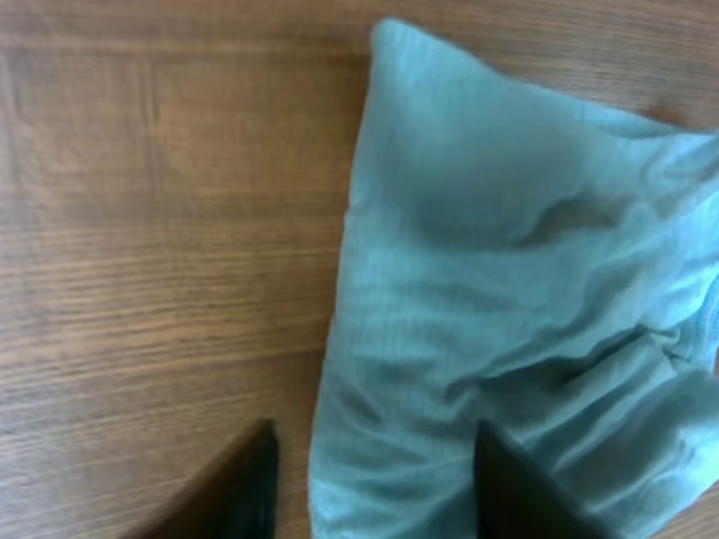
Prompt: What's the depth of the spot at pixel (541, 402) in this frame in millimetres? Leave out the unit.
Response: 176

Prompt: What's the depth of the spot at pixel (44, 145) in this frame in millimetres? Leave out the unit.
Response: 145

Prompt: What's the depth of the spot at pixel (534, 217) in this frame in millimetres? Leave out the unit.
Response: 161

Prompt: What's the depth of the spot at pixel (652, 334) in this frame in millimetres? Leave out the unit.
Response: 200

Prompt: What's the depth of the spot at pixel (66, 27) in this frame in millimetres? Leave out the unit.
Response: 140

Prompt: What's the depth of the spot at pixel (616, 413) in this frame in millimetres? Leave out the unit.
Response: 188

